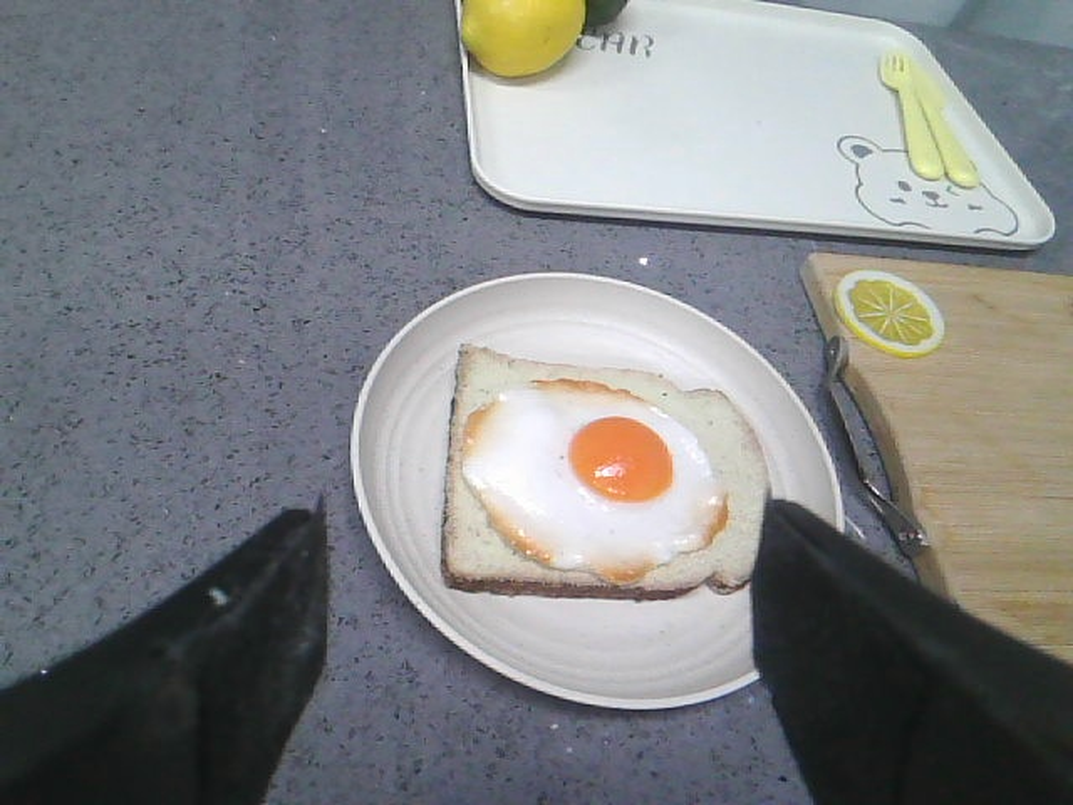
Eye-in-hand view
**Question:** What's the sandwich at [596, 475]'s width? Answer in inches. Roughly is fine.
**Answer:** about 5 in

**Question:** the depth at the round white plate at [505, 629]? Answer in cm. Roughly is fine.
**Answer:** about 29 cm

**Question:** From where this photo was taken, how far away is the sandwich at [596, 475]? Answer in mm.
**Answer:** about 316 mm

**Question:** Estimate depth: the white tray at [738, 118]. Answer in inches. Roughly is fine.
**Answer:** about 22 in

